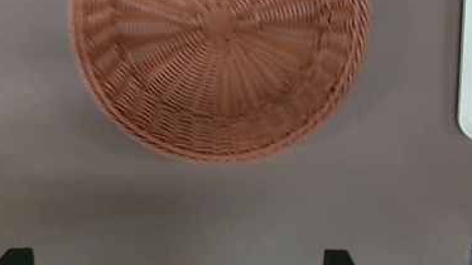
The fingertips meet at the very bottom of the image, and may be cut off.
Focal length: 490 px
- Based on this wrist cam shot, is the basket seen at 218,11 left of where the TCP is now?
- no
- by how far is the basket seen at 218,11 above or below the gripper axis in the wrist cam image
Reply in plain English.
- Roughly 3.3 in up.
- 7.1 in forward along the gripper axis — would that still leave it short of the basket seen at 218,11?
- yes
